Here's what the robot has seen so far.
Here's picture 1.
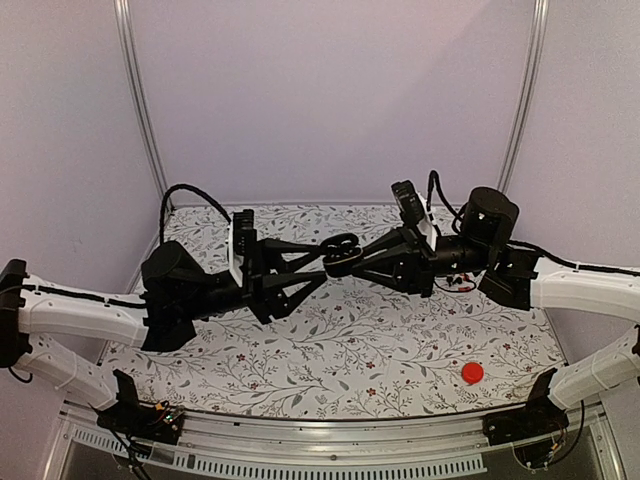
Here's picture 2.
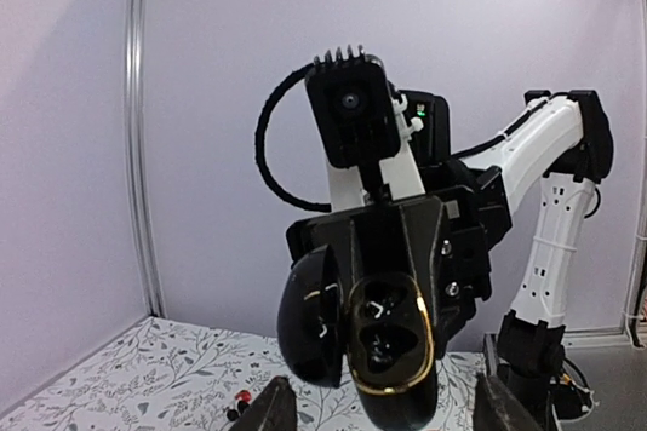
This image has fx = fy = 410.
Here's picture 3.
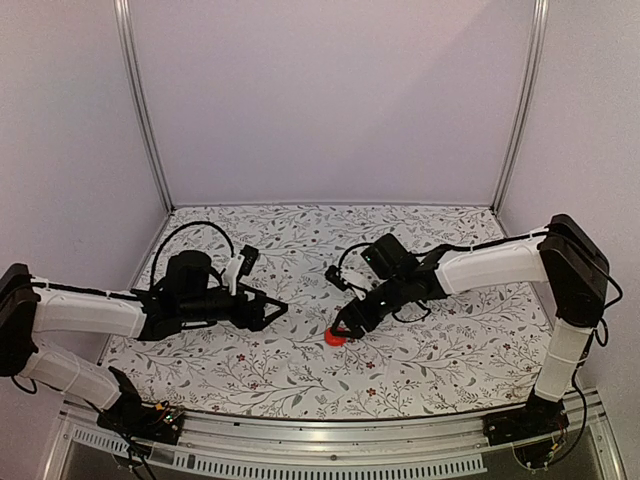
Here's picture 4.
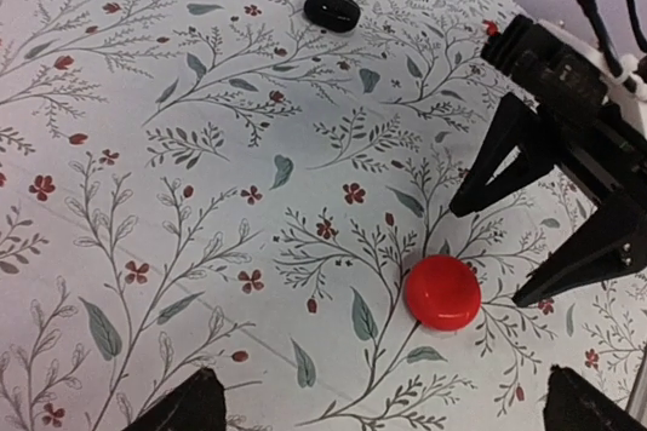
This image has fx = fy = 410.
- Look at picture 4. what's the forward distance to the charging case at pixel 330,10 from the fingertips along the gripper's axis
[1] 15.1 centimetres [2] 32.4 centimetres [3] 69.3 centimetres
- 2
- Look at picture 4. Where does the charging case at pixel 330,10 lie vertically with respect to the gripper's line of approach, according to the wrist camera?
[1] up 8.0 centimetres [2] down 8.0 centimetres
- 1
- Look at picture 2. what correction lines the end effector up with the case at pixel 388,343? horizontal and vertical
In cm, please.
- Right 0.1 centimetres, up 0.4 centimetres
